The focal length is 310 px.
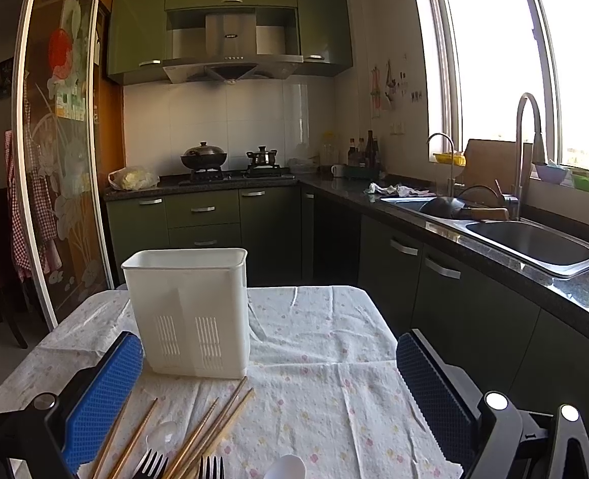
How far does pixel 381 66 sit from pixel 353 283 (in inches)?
57.75

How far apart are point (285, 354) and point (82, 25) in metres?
2.039

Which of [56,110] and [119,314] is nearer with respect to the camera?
[119,314]

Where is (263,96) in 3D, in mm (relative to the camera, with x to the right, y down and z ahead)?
(-236, -1159, 2346)

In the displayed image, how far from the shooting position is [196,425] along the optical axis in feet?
0.940

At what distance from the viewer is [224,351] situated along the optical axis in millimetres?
353

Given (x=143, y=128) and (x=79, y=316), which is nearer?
(x=79, y=316)

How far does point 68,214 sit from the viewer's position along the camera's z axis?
128.3 cm

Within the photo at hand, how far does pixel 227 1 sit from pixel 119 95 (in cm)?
111.6

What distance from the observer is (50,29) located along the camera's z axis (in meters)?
0.880

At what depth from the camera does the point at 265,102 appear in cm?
236.5

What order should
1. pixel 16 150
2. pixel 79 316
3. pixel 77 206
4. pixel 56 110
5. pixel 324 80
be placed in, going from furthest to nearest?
pixel 324 80, pixel 77 206, pixel 56 110, pixel 16 150, pixel 79 316

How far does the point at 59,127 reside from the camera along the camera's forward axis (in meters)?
1.148

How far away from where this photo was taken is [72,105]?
126.8 centimetres

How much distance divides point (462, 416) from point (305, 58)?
229.0 cm

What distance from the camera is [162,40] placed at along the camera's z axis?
1699 mm

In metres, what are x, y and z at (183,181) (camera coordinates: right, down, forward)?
(-0.762, -0.411, 2.055)

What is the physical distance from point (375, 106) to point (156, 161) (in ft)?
5.615

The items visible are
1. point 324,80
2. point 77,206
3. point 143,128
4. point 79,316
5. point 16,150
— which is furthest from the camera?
point 324,80

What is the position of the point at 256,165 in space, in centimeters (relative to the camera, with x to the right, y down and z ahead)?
(-26.7, -52.9, 219.2)

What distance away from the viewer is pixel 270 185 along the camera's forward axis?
1980 millimetres

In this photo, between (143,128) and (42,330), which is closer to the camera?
(42,330)

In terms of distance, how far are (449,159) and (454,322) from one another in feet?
3.276
